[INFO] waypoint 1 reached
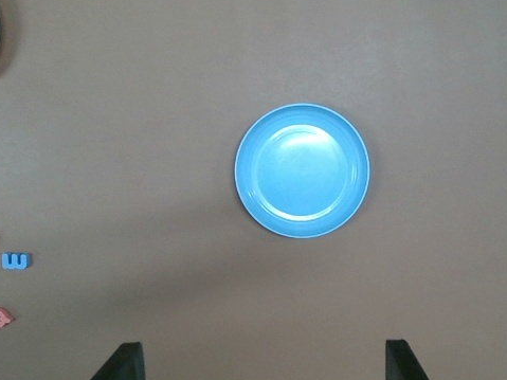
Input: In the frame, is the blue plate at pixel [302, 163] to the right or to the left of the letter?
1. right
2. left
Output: 1
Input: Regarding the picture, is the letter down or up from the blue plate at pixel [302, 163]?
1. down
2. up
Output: 1
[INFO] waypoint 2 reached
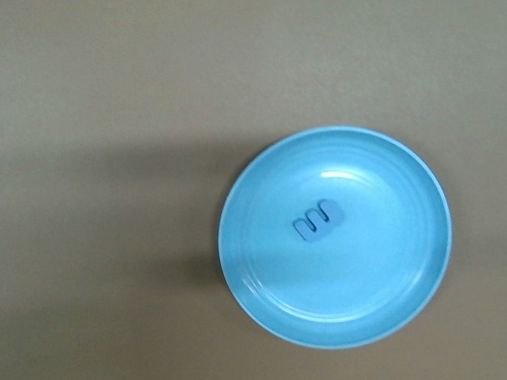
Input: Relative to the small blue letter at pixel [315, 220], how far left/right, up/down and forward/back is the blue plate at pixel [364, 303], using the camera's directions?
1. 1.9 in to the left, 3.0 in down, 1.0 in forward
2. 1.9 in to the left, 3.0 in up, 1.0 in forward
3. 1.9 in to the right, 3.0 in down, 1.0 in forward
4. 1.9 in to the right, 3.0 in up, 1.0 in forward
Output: 3
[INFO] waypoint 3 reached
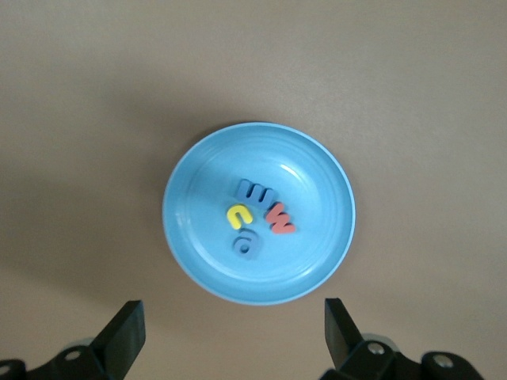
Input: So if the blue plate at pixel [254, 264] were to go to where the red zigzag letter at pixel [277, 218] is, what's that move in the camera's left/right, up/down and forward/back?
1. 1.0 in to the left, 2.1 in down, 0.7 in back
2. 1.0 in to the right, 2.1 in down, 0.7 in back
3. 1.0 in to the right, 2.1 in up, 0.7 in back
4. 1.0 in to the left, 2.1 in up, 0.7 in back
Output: 3
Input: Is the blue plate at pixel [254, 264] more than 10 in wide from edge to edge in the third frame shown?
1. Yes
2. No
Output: 2
